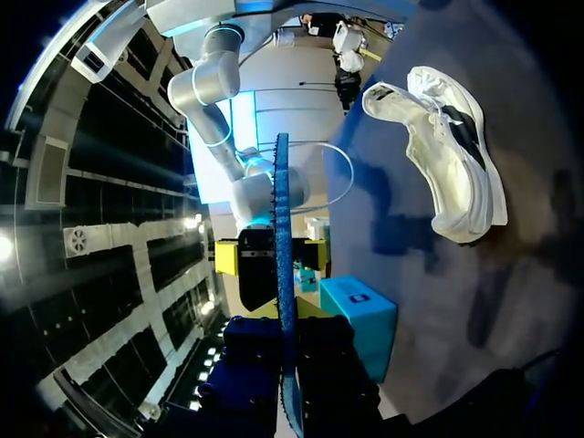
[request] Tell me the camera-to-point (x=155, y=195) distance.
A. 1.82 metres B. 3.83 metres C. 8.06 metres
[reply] B
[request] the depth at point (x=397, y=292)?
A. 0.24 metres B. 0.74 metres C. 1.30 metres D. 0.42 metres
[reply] D
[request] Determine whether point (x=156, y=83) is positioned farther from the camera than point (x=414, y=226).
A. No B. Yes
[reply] B
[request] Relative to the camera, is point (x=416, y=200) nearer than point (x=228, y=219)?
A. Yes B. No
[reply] A
